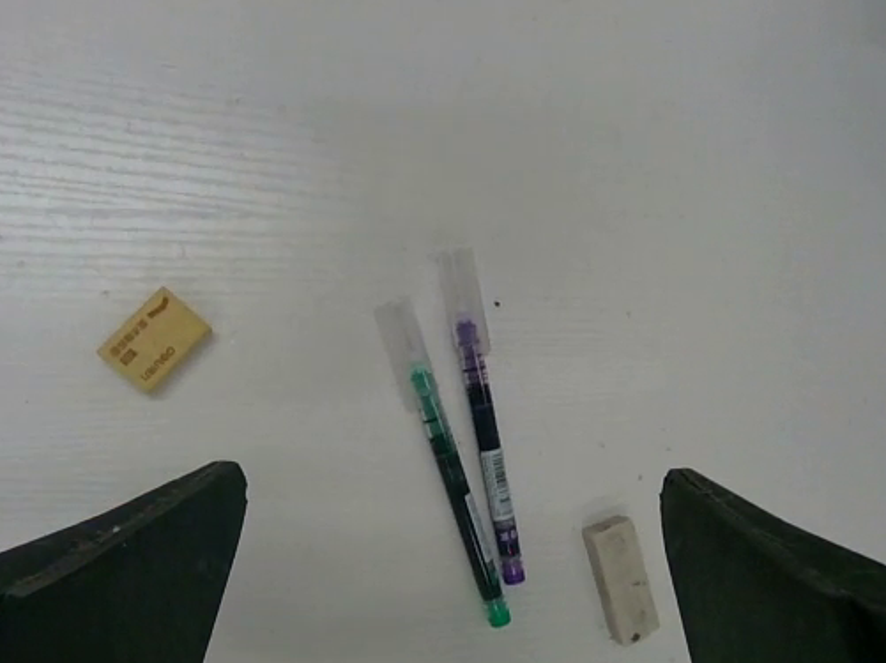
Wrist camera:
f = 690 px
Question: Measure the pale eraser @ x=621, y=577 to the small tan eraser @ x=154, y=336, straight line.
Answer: 20.9 cm

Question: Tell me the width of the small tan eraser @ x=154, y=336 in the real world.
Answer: 2.3 cm

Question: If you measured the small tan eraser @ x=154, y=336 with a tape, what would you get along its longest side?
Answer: 3.3 cm

